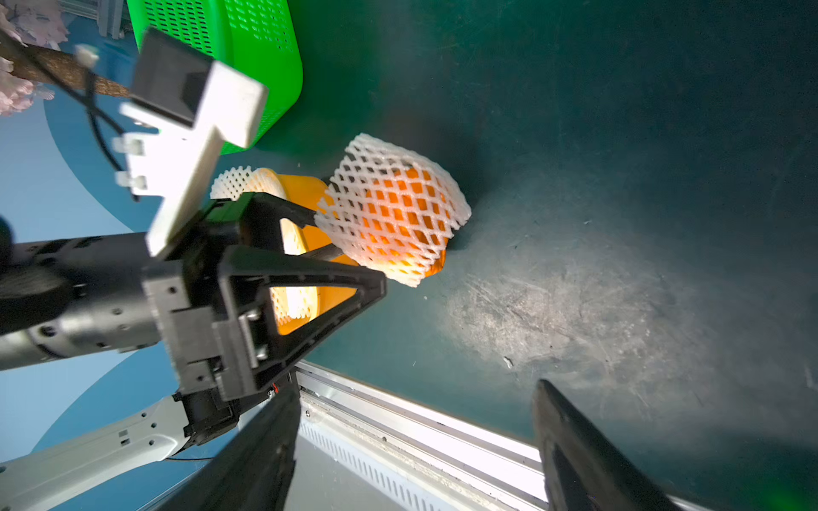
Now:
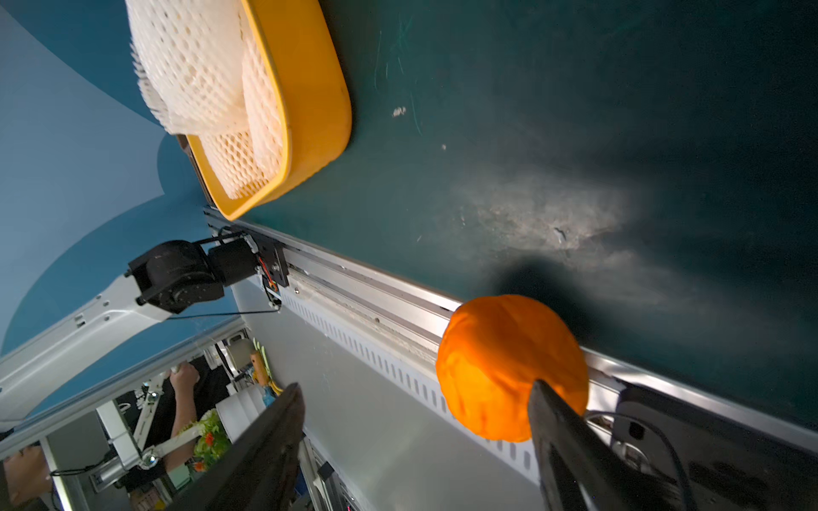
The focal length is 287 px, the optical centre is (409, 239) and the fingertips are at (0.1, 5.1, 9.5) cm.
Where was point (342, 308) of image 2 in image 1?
[352, 429]
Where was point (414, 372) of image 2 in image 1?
[421, 492]
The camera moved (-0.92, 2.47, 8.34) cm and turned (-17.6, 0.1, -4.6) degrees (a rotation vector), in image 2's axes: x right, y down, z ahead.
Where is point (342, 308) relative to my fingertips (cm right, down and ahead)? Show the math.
Match in image 1: (352, 429)
Lens distortion: small
Corrected for the turn = (352, 429) rotated by (17.6, -0.1, 4.6) degrees = (349, 317)
Disparity in y = 317 - 308 = 9 px, too small to triangulate
Depth ≈ 34.7 cm
Right of the camera ≈ -8.1 cm
Down from the camera ≈ 7.8 cm
From the fingertips = (right, down, depth) - fingertips = (-8.1, 7.8, 34.7) - (0.1, 5.1, 9.5) = (-8.2, 2.7, 25.2) cm
Between the fingers? no
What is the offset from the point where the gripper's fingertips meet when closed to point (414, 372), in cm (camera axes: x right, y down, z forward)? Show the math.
Match in image 1: (421, 492)
Lens distortion: small
Corrected for the turn = (421, 492) rotated by (17.6, -0.1, 4.6) degrees = (405, 366)
Disparity in x = 405 - 414 = -9 px, too small to triangulate
Depth ≈ 28.7 cm
Right of the camera ≈ 0.5 cm
Down from the camera ≈ 12.4 cm
From the fingertips = (right, down, depth) - fingertips = (0.5, 12.4, 28.7) - (0.1, 5.1, 9.5) = (0.4, 7.3, 19.2) cm
Between the fingers? no
